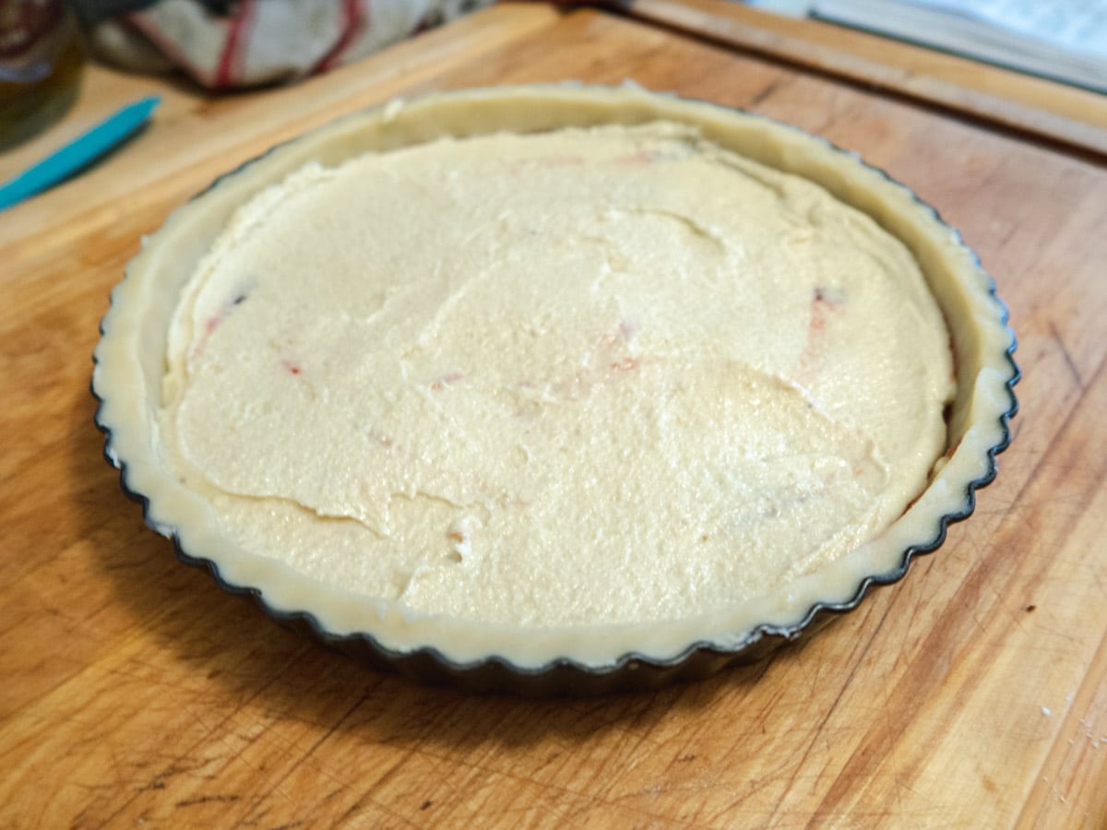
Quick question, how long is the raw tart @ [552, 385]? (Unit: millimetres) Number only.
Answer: 259
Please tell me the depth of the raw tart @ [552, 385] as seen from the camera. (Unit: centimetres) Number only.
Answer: 39.6
